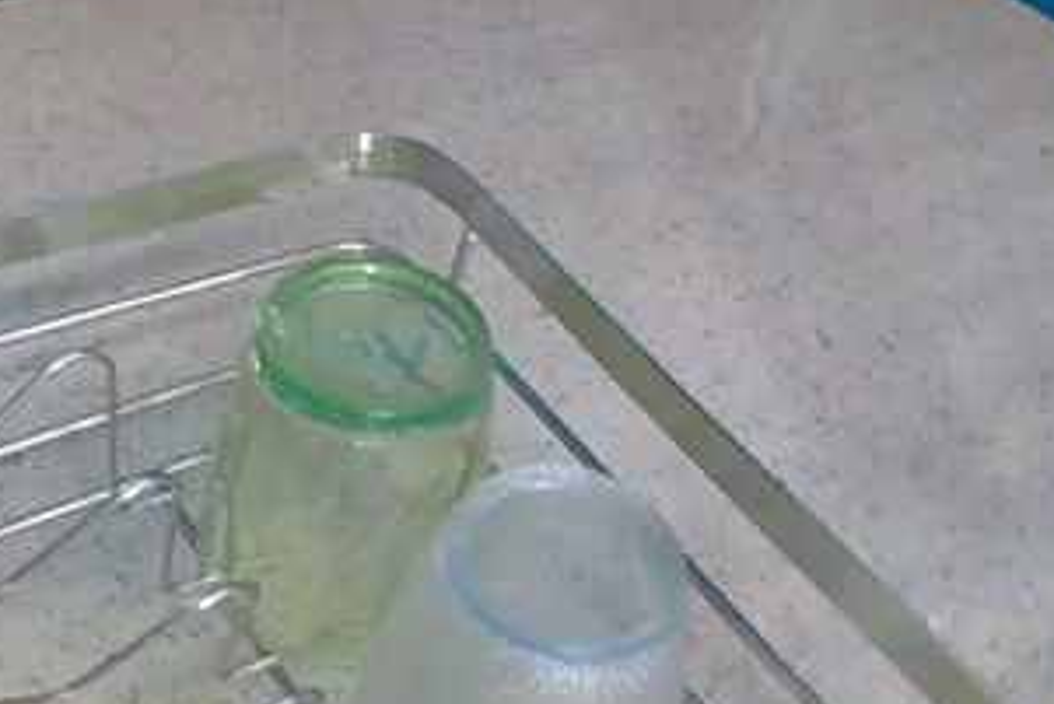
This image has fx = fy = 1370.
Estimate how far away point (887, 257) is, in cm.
54.1
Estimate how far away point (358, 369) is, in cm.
30.4
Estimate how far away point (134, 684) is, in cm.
35.4
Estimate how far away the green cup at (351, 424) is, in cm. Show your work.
Real size: about 8.7 cm
Endpoints: (248, 588), (444, 277)
Apparent size = sqrt((444 - 248)^2 + (588 - 277)^2) = 368 px
Distance from the camera = focal length * real size / apparent size = 1370 * 8.7 / 368 = 32.4 cm
